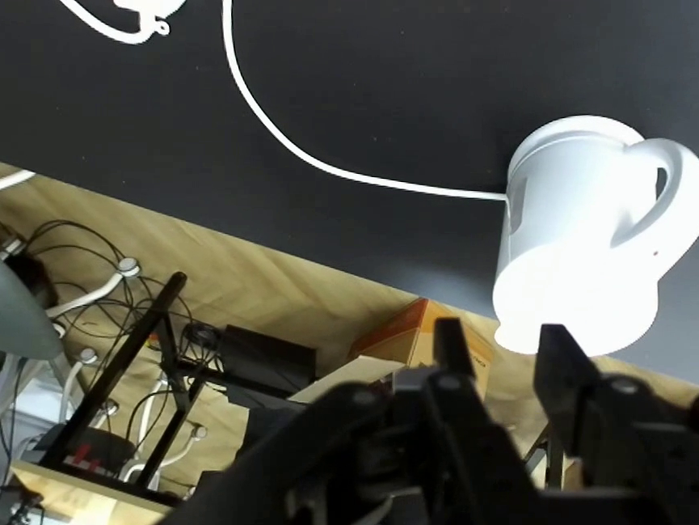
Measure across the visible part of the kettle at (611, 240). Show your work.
Physical span ≈ 14.5 cm
Edge pixels: (502, 228), (688, 250)
Apparent span = √((688 - 502)² + (250 - 228)²) = 187 px
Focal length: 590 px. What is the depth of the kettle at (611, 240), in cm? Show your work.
Depth = focal length × physical span / apparent span = 590 × 14.5 / 187 = 45.7 cm
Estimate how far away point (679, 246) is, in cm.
40.9
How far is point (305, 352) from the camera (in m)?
2.332
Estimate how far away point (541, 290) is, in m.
0.457
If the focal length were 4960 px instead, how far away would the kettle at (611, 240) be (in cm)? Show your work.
Depth = focal length × physical span / apparent span = 4960 × 14.5 / 187 = 384.6 cm
